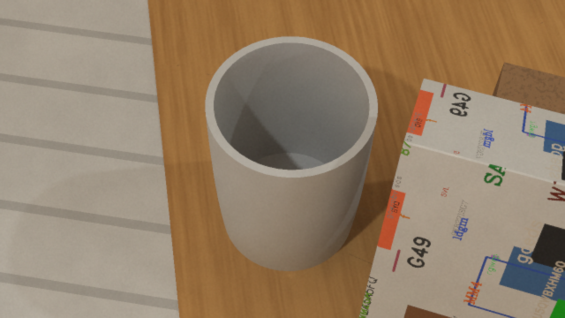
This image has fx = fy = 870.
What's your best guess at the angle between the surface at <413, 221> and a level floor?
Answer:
about 70°
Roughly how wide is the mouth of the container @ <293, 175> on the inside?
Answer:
about 5.7 cm
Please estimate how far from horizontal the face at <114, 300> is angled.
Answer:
about 0°
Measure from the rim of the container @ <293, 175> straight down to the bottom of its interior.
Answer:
about 7.6 cm
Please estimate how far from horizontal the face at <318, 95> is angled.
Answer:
about 89°
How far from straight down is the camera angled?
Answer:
about 32°
